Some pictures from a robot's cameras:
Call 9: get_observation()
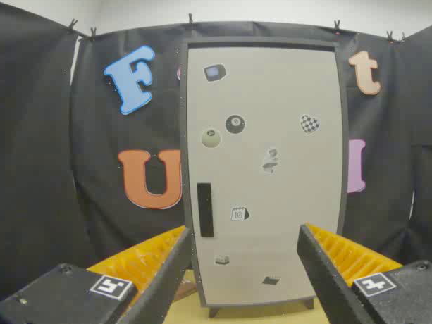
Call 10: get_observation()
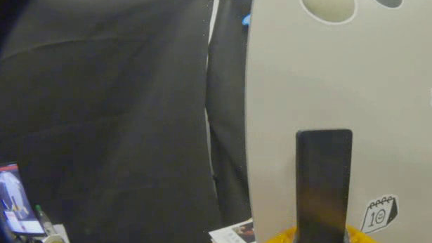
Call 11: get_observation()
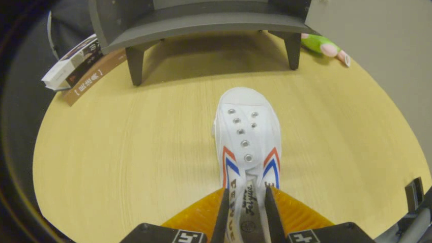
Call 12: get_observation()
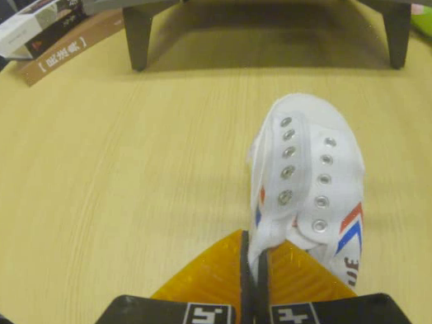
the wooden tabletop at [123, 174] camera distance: 22 cm
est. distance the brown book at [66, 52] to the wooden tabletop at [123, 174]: 29 cm
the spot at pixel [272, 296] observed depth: 9 cm
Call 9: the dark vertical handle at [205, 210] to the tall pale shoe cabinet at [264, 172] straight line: 17 cm
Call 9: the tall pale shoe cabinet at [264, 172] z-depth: 50 cm
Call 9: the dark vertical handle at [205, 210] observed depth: 52 cm
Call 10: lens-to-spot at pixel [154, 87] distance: 110 cm
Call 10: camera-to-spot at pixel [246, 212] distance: 109 cm
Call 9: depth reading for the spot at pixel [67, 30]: 89 cm
